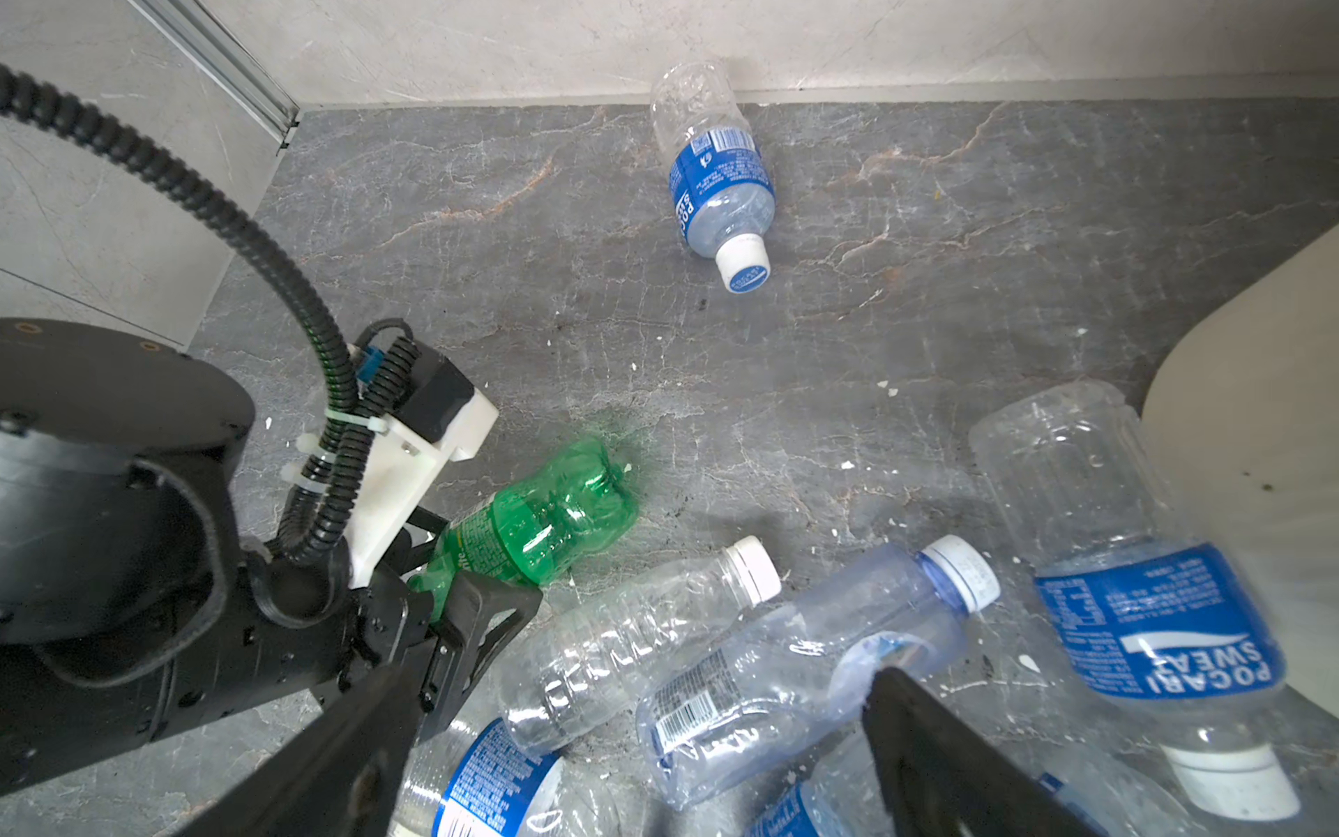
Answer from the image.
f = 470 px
> Which way should I push the bottle at x=722, y=193 to get it closer to the white cap at x=955, y=556: left or right, from the camera's view?
right
> If this photo were rotated 180 degrees, which would then sit nearer the top edge, the white cap at x=955, y=556 or the bottle at x=722, y=193?
the white cap
> After the wrist spins the camera 360 degrees about its viewing axis, where does the white cap at x=955, y=556 appear, left or right?
right
